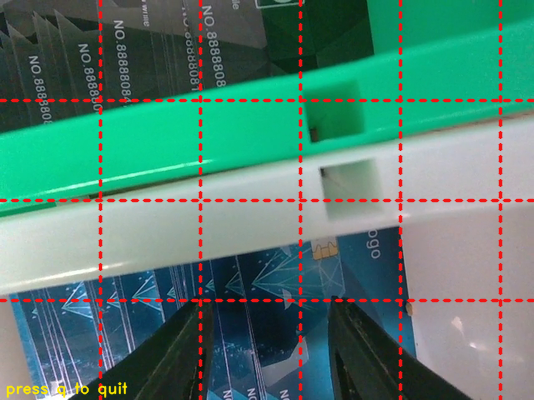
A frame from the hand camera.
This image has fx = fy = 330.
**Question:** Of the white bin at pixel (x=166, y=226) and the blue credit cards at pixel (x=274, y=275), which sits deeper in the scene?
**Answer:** Between the blue credit cards at pixel (x=274, y=275) and the white bin at pixel (x=166, y=226), the one that lies farther from the camera is the blue credit cards.

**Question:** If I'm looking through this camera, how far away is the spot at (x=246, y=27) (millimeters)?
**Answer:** The camera's distance to the spot at (x=246, y=27) comes out to 97 mm.

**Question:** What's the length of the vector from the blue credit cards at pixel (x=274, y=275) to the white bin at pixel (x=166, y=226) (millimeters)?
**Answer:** The white bin at pixel (x=166, y=226) lies at a distance from the blue credit cards at pixel (x=274, y=275) of about 65 mm.

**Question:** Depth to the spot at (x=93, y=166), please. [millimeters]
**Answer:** The spot at (x=93, y=166) appears at a camera distance of 43 mm.

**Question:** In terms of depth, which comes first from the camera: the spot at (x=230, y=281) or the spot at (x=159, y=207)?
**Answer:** Of the spot at (x=230, y=281) and the spot at (x=159, y=207), the camera is closer to the spot at (x=159, y=207).

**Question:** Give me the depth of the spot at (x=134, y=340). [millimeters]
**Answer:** Measured from the camera, the spot at (x=134, y=340) is 107 mm away.

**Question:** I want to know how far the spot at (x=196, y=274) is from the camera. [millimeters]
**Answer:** Seen from the camera, the spot at (x=196, y=274) lies at a depth of 104 mm.

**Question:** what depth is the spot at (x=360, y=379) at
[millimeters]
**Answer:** The picture puts the spot at (x=360, y=379) at a depth of 70 mm.

